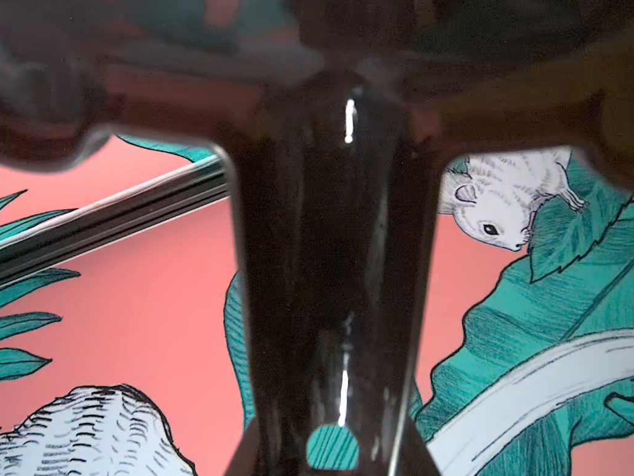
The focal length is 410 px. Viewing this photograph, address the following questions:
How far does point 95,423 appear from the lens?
1.504 ft

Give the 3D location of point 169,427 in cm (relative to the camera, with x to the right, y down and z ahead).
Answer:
(-14.8, 17.8, 44.1)

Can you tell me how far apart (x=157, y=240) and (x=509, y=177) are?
0.407 meters

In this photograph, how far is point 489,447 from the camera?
376 mm

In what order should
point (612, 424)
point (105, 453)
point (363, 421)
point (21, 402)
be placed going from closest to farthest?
1. point (363, 421)
2. point (612, 424)
3. point (105, 453)
4. point (21, 402)

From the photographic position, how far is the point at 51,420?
1.538ft

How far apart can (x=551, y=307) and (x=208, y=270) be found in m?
0.359

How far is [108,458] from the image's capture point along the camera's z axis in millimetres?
445

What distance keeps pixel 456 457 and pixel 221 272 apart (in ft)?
0.956

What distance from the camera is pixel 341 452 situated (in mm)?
75

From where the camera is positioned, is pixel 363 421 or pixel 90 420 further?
pixel 90 420

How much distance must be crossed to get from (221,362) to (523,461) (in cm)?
29.7

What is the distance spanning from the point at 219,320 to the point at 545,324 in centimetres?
32.9

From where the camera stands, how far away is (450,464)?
14.95 inches

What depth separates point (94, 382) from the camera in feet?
1.546

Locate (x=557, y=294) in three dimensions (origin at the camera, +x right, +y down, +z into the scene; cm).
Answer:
(23.2, 4.9, 39.2)

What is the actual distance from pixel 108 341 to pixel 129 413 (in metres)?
0.078

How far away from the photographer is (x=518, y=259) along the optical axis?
16.04 inches

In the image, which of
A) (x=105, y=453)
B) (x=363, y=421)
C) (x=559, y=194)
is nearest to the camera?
(x=363, y=421)

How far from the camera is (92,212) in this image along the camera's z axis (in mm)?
500

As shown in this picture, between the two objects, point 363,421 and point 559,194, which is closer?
point 363,421

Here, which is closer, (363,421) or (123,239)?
(363,421)

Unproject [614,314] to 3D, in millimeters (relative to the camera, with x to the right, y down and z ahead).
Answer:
(276, 65, 378)
